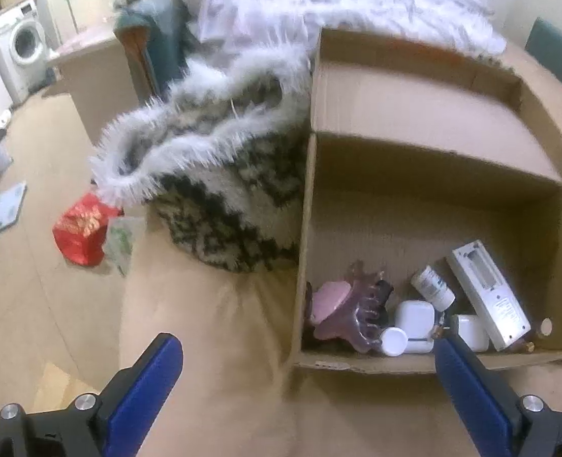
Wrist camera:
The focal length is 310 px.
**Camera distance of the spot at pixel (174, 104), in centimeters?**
Estimated at 38.1 cm.

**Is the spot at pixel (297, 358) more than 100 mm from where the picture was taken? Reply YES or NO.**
YES

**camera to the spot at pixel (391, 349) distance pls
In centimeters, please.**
Close to 24.9 cm.

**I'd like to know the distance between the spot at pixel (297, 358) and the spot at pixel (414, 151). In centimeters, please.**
That's roughly 19.4 cm.

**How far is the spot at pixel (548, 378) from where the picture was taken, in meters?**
Roughly 0.241 m from the viewpoint.

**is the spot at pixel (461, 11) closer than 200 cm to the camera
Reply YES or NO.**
YES

